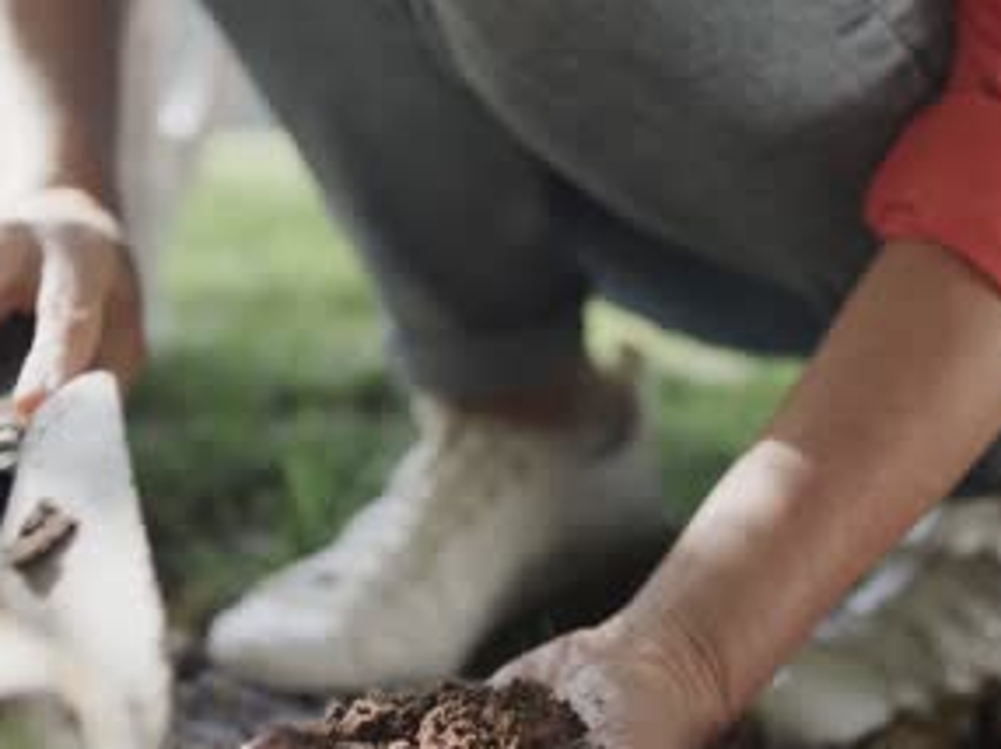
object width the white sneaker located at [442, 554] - 0.09 metres
